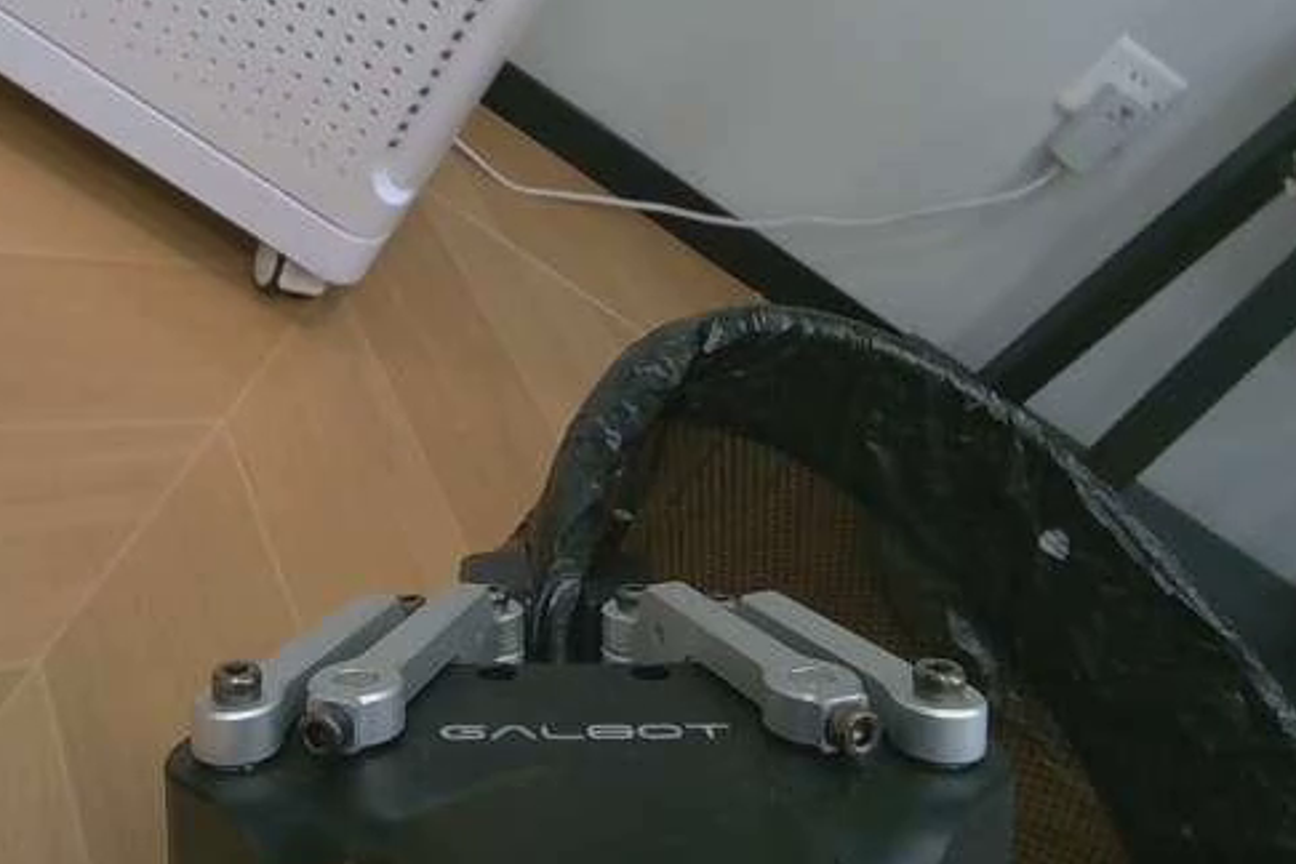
Find the true width of the outlet seen at column 1129, row 89. In inches, please.

3.0 inches

I'd like the distance from the camera to the outlet seen at column 1129, row 89. In inches, please.

40.3 inches

